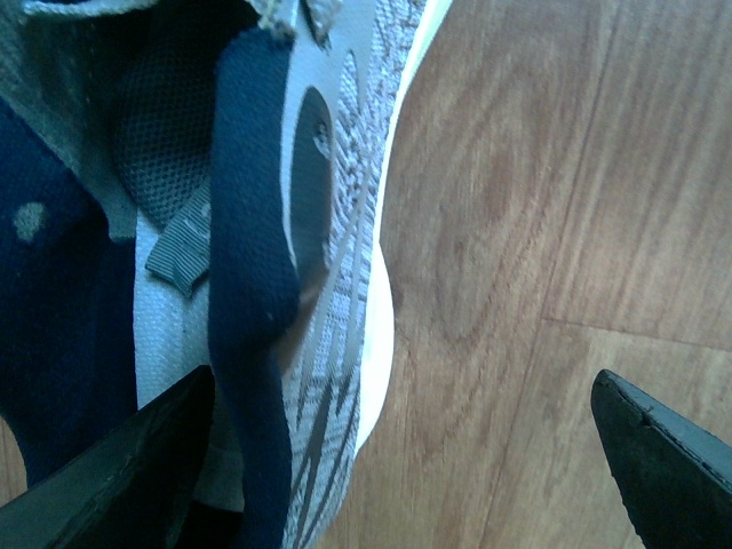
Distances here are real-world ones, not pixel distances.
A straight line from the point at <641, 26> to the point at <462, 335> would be 112 mm long.
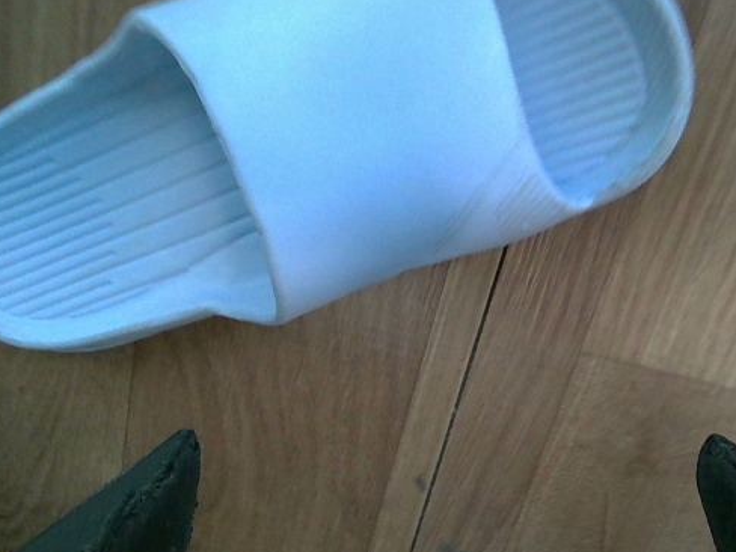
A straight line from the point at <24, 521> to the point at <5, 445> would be 36 mm long.
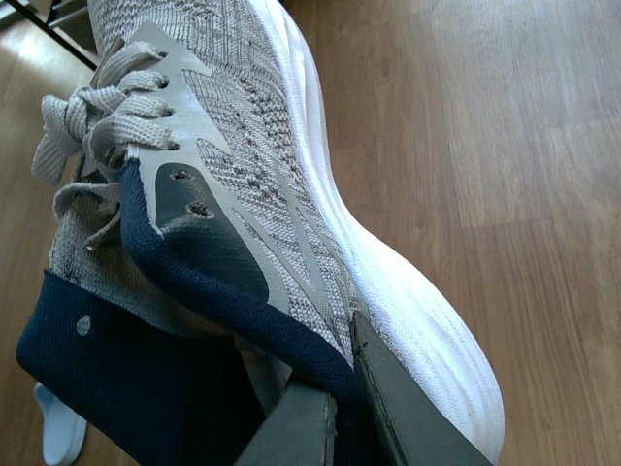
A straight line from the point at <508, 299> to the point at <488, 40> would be 416 mm long.
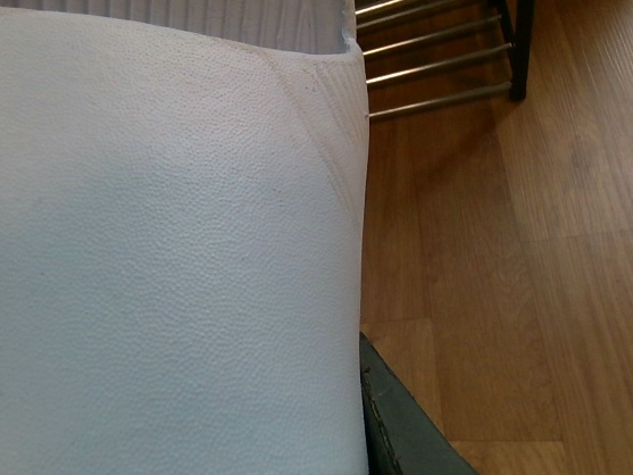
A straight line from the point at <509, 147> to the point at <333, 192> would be 528 mm long.
